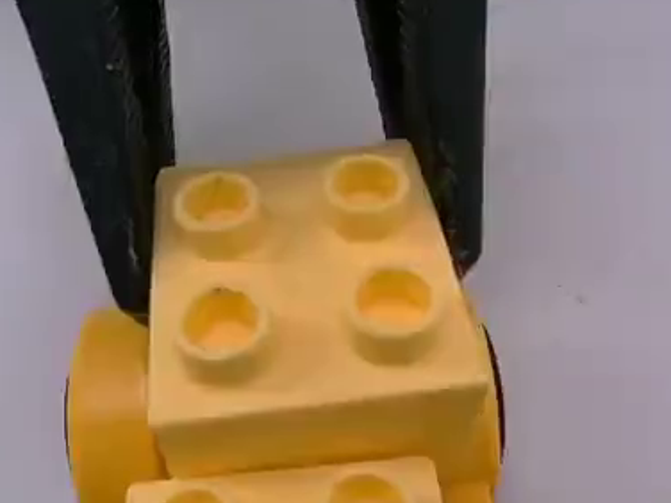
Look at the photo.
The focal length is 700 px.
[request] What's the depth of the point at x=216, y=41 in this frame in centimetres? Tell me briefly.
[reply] Roughly 22.0 centimetres from the viewpoint.
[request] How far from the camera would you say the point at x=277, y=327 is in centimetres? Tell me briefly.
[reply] Somewhere near 7.2 centimetres.
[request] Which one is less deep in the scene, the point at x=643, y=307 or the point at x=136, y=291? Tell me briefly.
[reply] The closer one is the point at x=136, y=291.
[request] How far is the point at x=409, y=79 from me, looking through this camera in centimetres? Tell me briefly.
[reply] The depth is 8.4 centimetres.
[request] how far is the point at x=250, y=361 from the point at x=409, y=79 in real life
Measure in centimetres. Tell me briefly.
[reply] Approximately 3.8 centimetres.
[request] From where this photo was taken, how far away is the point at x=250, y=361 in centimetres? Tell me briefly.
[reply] About 6.9 centimetres.
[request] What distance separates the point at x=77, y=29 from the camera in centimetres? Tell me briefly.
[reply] The point at x=77, y=29 sits about 7.6 centimetres away.
